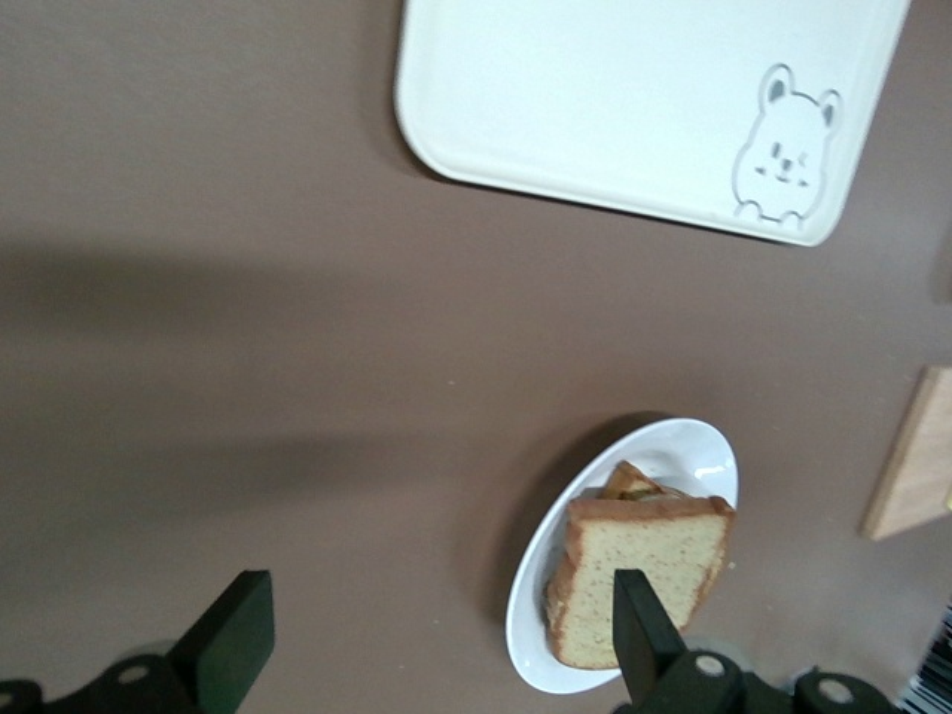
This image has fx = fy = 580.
Is a left pan the correct fix for the plate at x=686, y=454 being off-centre?
no
From the camera's view, does the bread at x=673, y=539 add to the count of things on the gripper's left side?
no
